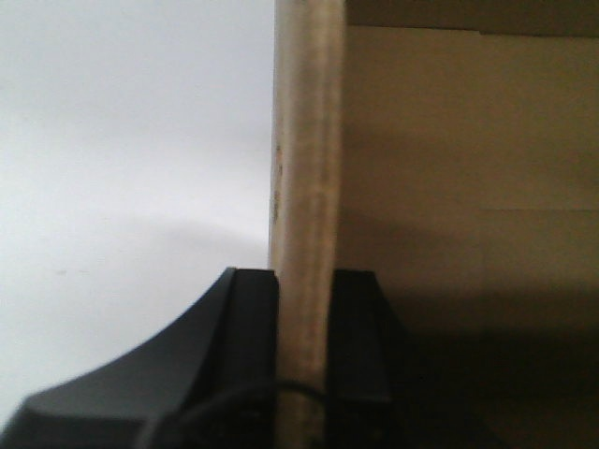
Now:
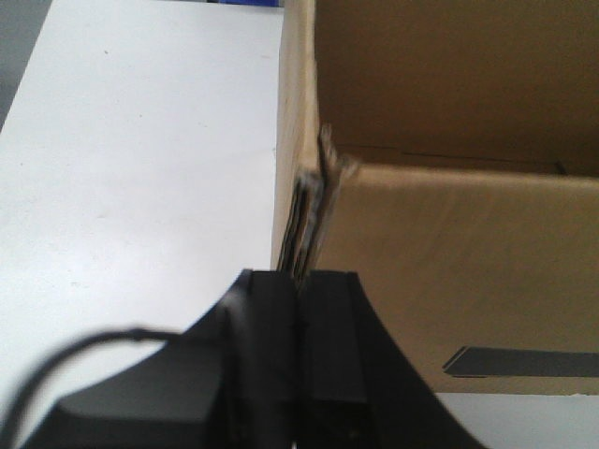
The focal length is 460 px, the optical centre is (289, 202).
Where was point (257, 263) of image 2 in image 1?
[180, 147]
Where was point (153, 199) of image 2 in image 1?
[73, 71]
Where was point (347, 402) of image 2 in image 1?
on the gripper
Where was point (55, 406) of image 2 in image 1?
on the gripper
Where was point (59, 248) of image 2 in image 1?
out of view
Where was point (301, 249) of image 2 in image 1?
moved
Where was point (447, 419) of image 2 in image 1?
on the gripper
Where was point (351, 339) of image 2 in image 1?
on the gripper
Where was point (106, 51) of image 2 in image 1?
out of view
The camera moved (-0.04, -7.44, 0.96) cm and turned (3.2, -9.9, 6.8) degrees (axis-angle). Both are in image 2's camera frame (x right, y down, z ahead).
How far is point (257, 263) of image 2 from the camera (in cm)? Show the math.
In image 1: (180, 147)
Lens distortion: small
Corrected for the turn = (180, 147) rotated by (-3.2, 9.9, -6.8) degrees = (258, 182)
Shift in y = 182 - 263 = -81 px
Pixels from centre = 182 - 202 = -20 px
Depth = (focal length * move down - pixels from centre * move ahead) / shift = (460 * (-7.44) - (-20) * 0.96) / (-81) = (-3422.4 - (-19.2)) / (-81) = -3403.2 / (-81) = 42.0 cm
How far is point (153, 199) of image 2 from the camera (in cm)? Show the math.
In image 1: (73, 71)
Lens distortion: small
Corrected for the turn = (73, 71) rotated by (-3.2, 9.9, -6.8) degrees = (154, 126)
Shift in y = 126 - 199 = -73 px
Pixels from centre = 126 - 202 = -76 px
Depth = (focal length * move down - pixels from centre * move ahead) / shift = (460 * (-7.44) - (-76) * 0.96) / (-73) = (-3422.4 - (-72.96)) / (-73) = -3349.44 / (-73) = 45.9 cm
